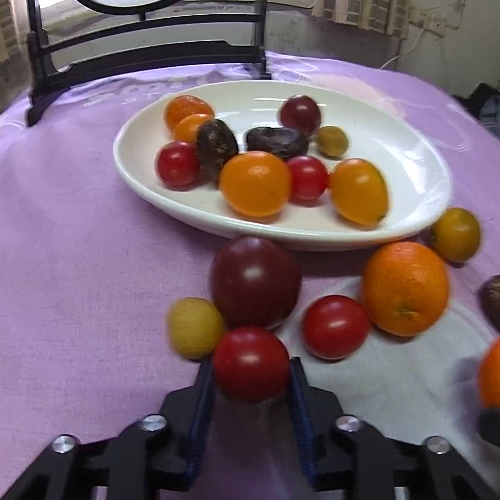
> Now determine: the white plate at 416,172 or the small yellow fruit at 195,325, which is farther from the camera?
The white plate
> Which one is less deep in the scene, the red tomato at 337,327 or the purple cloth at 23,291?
The red tomato
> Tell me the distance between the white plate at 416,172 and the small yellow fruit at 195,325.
8.3 in
